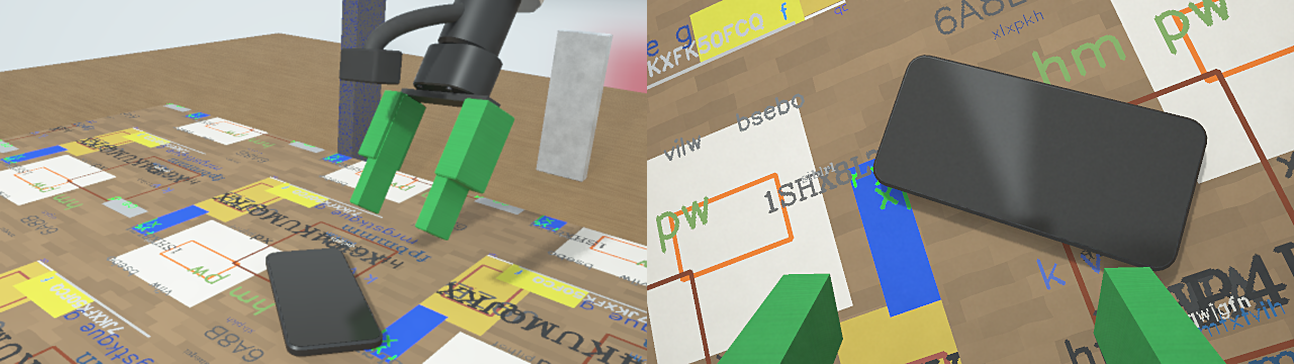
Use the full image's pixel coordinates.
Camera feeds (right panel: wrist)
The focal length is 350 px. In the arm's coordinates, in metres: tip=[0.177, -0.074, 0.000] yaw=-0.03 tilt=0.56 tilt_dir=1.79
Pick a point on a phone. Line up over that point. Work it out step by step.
Phone: at (1044, 159)
Spot straight below the gripper: (989, 274)
Gap right in the image ~ 0.026 m
Gap up in the image ~ 0.051 m
Image right, in the arm's axes = (cos(yaw), sin(yaw)) = (cos(-0.03), sin(-0.03)) = (1.000, -0.030)
Image up, in the arm's axes = (-sin(yaw), cos(yaw)) = (0.030, 1.000)
Move = gap right * image right + gap up * image up = 0.026 * (1.000, -0.030) + 0.051 * (0.030, 1.000) = (0.028, 0.050) m
Target = tip + move = (0.177, -0.074) + (0.028, 0.050) = (0.205, -0.024) m
Length of the move = sqrt(0.028**2 + 0.050**2) = 0.057 m
Already lined up (within 0.02 m)? 0.057 >= 0.02, so no
